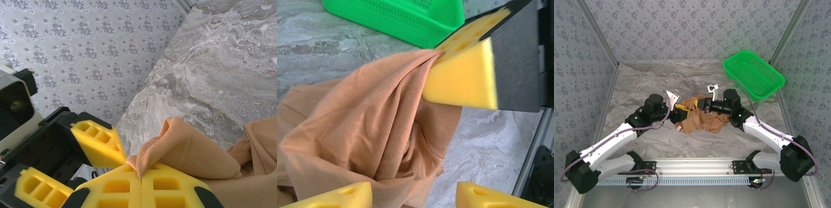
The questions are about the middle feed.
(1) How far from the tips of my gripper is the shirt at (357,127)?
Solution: 1.7 in, roughly.
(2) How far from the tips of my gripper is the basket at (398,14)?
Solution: 17.5 in, roughly.
